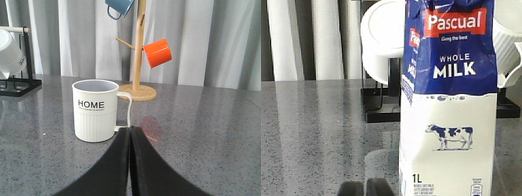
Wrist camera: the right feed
Question: Find the depth of the milk at x=447, y=88. Write numbers in words.
Answer: Three hundred six millimetres.

Question: Please report the distance between the lens and the spot at x=352, y=123. Write numbers in words.
Answer: Five hundred forty millimetres.

Question: Less than 700 millimetres from the camera: is that where the spot at x=380, y=165 is? True or false?
Answer: True.

Question: Work out how far the spot at x=479, y=131 is from the camera's viewpoint. Write numbers in words.
Answer: Three hundred twenty-one millimetres.

Question: Of the two, the spot at x=405, y=61 and the spot at x=324, y=66, which is closest to the camera?
Answer: The spot at x=405, y=61.

